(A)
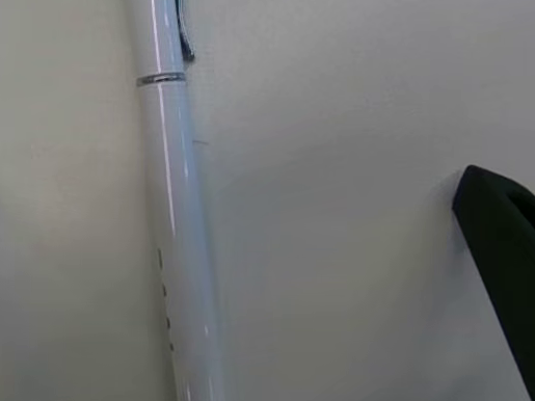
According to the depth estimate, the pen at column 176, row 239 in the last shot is 12.5 centimetres from the camera.
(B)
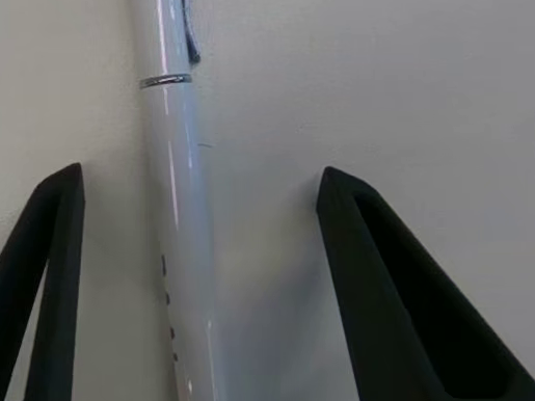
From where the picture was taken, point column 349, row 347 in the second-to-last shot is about 13.2 centimetres away.
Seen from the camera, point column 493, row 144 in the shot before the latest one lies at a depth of 13.2 centimetres.
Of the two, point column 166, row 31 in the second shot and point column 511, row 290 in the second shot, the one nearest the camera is point column 166, row 31 in the second shot.
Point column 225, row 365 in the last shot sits 15.5 centimetres from the camera.
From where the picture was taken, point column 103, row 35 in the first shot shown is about 12.4 centimetres away.
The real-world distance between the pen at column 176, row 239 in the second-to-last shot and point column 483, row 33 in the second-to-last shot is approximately 6.8 centimetres.
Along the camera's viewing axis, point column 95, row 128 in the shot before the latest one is 12.5 centimetres out.
